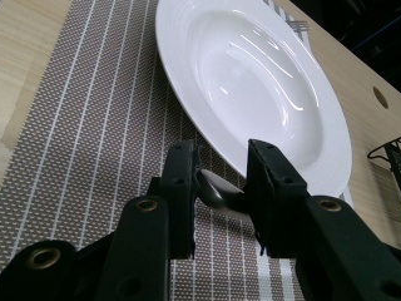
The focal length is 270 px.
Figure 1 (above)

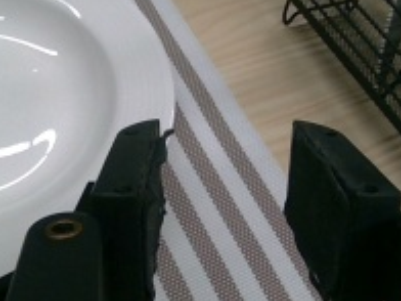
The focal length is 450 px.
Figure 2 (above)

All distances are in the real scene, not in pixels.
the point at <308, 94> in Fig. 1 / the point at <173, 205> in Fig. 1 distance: 0.242 meters
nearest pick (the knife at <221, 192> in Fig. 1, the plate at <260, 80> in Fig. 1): The knife
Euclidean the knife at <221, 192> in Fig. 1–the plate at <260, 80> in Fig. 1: 0.195 meters
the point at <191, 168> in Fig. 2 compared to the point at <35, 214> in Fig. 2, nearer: The point at <35, 214> in Fig. 2
